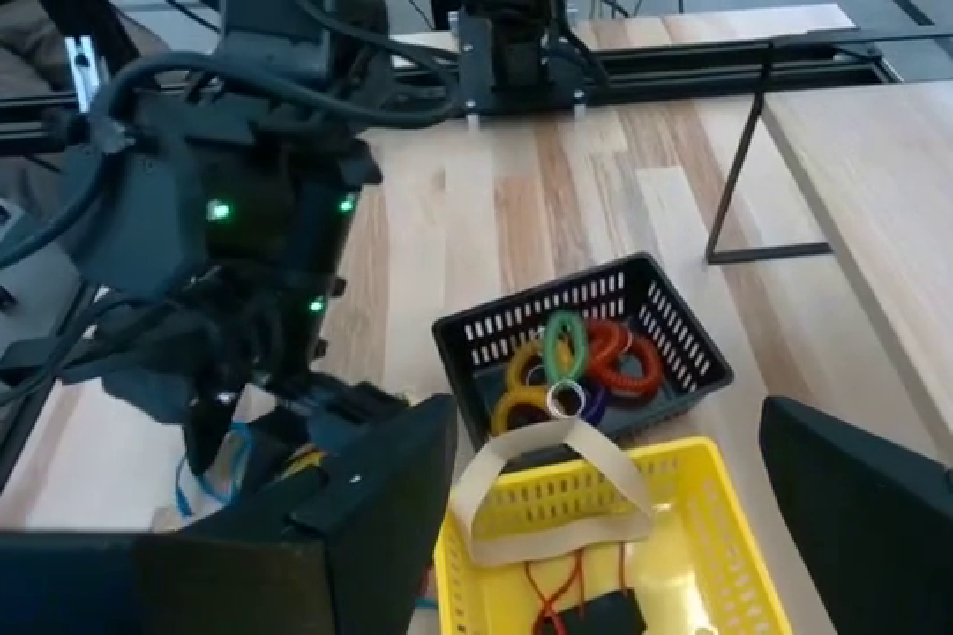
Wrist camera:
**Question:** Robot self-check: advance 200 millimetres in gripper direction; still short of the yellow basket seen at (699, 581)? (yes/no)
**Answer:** No.

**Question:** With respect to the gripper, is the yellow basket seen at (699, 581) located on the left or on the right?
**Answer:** right

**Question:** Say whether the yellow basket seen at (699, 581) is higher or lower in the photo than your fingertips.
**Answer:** Lower.

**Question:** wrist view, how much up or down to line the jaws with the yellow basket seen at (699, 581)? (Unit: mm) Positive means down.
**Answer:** +193

